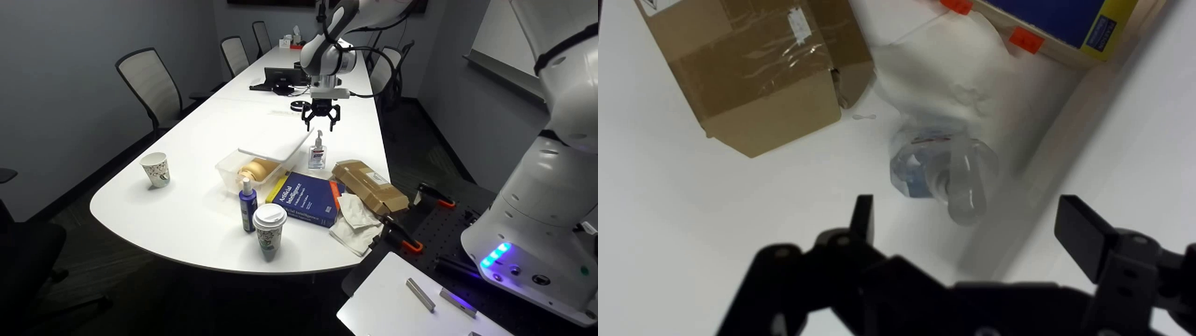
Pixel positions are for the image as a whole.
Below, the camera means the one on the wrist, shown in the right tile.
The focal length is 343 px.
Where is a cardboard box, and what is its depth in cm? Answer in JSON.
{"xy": [771, 89], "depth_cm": 26.0}
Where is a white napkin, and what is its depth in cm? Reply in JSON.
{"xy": [944, 65], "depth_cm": 31.5}
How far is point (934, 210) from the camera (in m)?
0.35
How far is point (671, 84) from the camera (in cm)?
31.1
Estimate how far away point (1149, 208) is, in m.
0.23
